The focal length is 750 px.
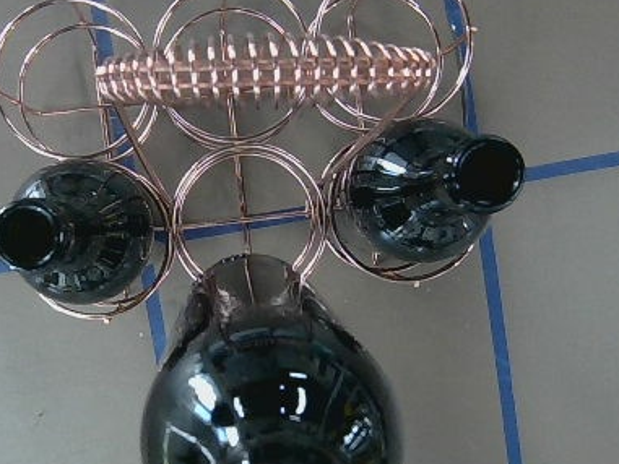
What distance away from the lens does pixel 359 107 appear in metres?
0.519

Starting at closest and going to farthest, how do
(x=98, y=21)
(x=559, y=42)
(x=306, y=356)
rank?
(x=306, y=356) → (x=98, y=21) → (x=559, y=42)

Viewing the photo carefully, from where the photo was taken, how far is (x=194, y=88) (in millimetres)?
199

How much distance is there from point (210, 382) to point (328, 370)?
0.031m

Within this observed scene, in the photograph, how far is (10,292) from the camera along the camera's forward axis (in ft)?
1.670

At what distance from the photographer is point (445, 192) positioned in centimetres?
28.8

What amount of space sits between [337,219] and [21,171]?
23.0 cm

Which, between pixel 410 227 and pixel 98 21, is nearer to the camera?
pixel 410 227

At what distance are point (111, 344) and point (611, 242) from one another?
36.1 cm

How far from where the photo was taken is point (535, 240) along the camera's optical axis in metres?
0.547

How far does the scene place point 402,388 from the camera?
541mm

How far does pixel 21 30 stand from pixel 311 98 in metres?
0.370

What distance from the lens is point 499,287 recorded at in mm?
546

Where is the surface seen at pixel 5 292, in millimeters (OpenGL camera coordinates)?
(-213, -42, -509)

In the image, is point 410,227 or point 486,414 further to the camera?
point 486,414

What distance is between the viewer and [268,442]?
172 millimetres

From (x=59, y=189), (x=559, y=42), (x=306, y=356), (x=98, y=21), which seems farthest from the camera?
(x=559, y=42)

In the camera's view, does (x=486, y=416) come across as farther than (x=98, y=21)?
Yes

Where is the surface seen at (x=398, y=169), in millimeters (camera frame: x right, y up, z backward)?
(41, 29, -353)

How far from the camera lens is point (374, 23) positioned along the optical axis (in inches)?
20.81

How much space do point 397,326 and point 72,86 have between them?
282 mm

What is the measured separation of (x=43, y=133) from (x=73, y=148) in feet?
0.077

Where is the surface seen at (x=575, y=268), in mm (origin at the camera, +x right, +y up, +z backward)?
(187, -26, -551)
